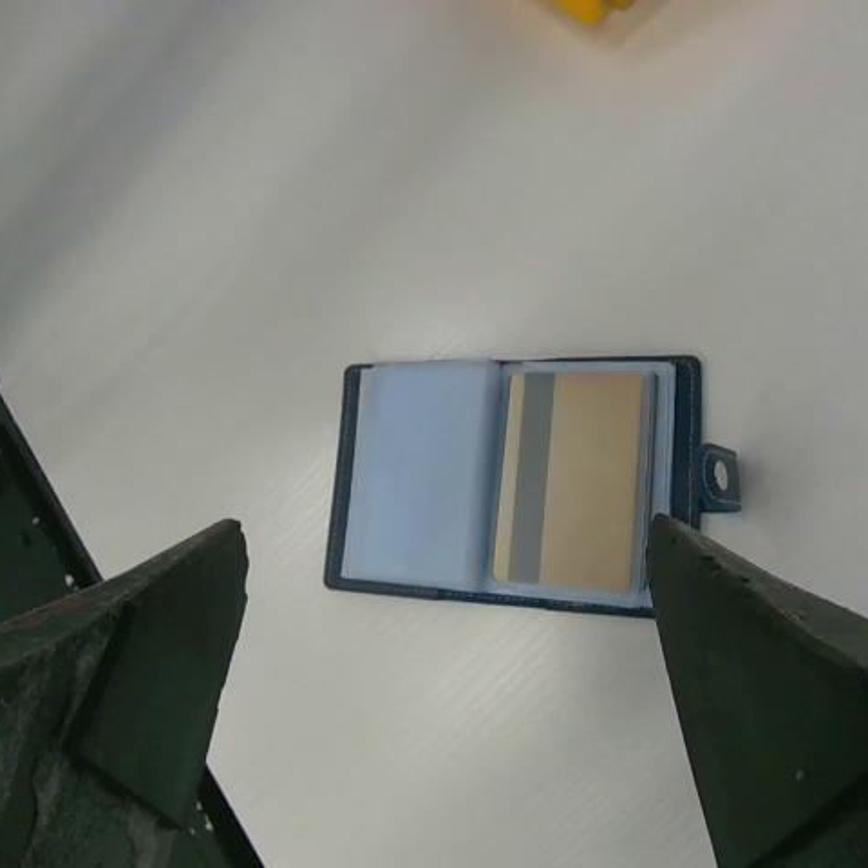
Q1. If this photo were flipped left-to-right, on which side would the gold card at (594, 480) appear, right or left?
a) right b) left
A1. b) left

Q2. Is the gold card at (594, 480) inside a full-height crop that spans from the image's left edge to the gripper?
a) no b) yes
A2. a) no

